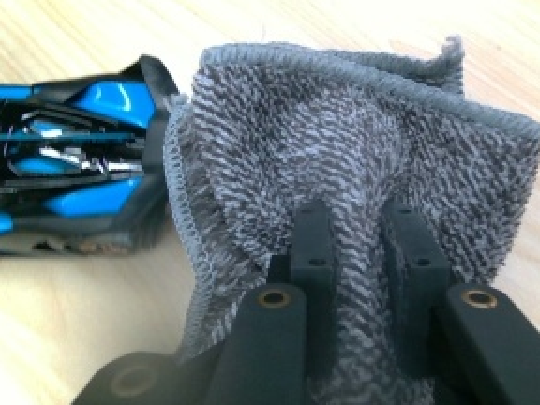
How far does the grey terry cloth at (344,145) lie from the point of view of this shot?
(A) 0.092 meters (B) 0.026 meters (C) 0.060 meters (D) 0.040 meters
(A)

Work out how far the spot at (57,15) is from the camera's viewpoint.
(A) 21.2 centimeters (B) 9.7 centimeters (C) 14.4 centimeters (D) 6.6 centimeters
(A)

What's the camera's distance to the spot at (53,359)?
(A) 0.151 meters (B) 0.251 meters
(A)

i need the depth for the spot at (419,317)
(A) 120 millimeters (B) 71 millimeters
(B)

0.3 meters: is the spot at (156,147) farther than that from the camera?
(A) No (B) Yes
(A)

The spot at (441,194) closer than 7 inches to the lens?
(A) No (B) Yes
(B)

